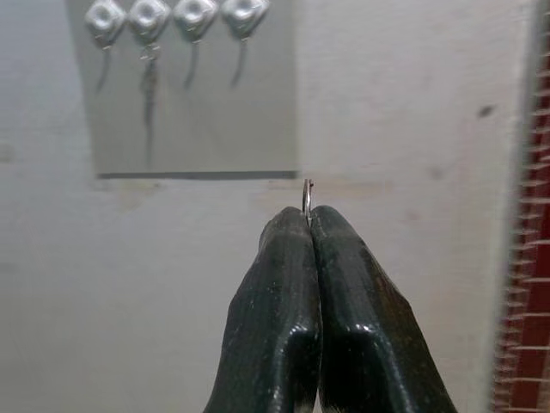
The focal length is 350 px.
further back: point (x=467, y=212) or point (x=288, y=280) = point (x=467, y=212)
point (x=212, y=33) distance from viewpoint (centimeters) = 43
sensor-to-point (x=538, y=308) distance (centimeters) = 45
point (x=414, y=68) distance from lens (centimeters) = 42
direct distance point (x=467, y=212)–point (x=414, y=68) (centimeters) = 20
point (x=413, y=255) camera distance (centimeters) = 48
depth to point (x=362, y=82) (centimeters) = 43
